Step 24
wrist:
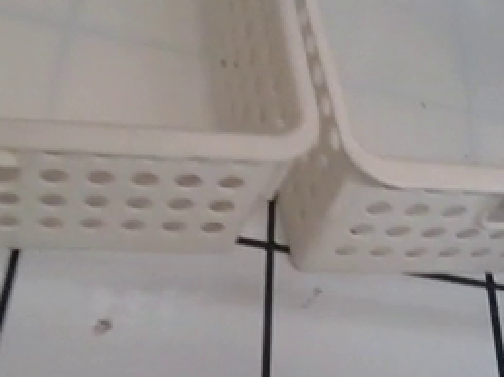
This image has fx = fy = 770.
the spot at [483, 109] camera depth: 399 mm.
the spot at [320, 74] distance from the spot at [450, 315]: 122 mm.
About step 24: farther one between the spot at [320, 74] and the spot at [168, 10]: The spot at [168, 10].
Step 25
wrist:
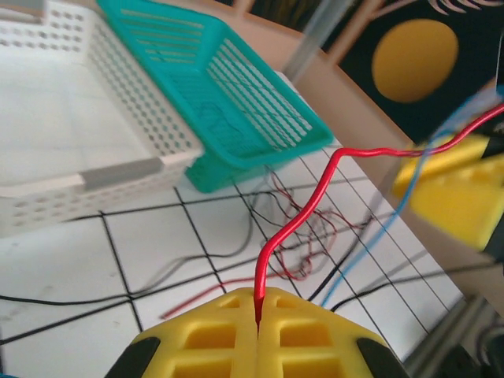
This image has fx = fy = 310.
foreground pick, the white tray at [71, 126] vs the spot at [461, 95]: The white tray at [71, 126].
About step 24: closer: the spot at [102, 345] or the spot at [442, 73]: The spot at [102, 345].
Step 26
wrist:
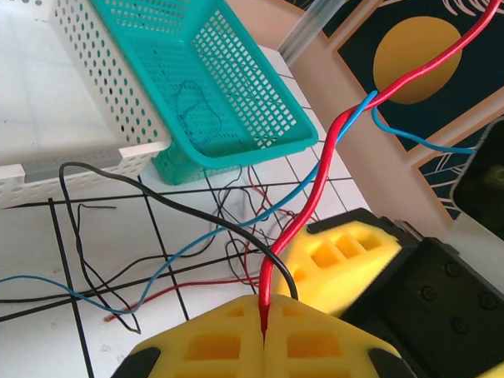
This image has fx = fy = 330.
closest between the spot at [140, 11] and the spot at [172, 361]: The spot at [172, 361].
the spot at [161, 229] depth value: 385 mm.
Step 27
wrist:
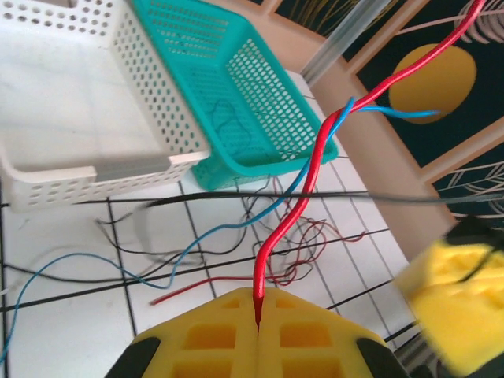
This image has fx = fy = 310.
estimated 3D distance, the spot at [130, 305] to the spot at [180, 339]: 287 mm.
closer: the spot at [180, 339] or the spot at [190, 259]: The spot at [180, 339].
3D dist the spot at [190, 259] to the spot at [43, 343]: 165 mm.
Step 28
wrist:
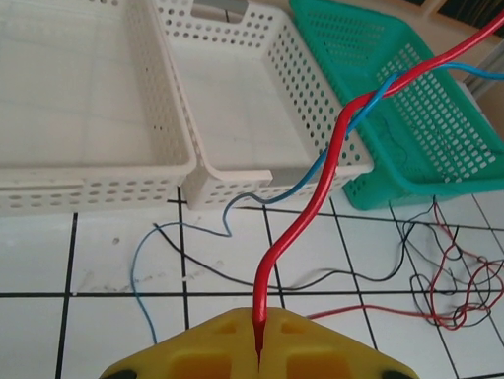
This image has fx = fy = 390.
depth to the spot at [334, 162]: 92 mm.
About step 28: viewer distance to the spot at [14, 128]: 378 mm.
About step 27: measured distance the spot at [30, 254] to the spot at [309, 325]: 311 mm.
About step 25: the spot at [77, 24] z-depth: 437 mm.
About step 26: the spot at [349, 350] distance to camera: 64 mm.
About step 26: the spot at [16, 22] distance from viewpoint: 414 mm.
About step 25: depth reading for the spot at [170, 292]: 321 mm.
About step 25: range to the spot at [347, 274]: 475 mm.
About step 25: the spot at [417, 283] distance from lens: 553 mm.
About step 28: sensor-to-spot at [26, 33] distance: 452 mm.
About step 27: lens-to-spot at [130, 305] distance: 316 mm.
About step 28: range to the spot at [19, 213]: 331 mm.
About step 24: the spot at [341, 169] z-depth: 257 mm.
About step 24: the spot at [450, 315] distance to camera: 321 mm.
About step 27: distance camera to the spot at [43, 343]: 261 mm.
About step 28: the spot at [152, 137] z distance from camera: 433 mm.
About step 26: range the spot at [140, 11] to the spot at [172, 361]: 582 mm.
